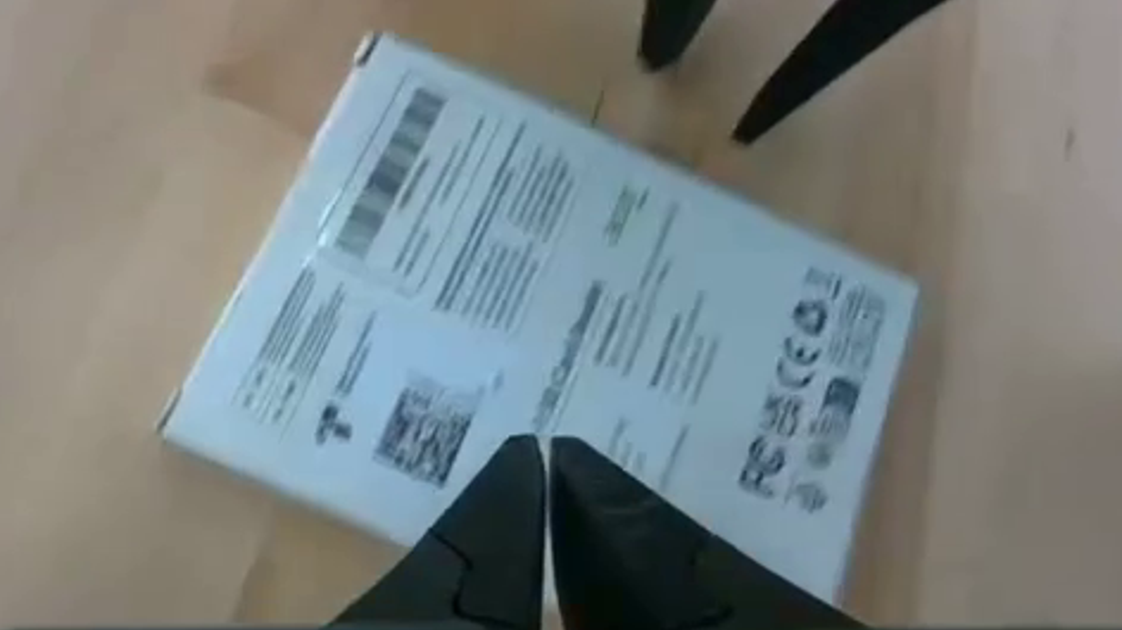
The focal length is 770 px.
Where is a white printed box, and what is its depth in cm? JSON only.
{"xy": [509, 281], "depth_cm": 14.7}
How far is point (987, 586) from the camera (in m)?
0.16
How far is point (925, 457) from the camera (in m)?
0.16
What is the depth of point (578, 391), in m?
0.14
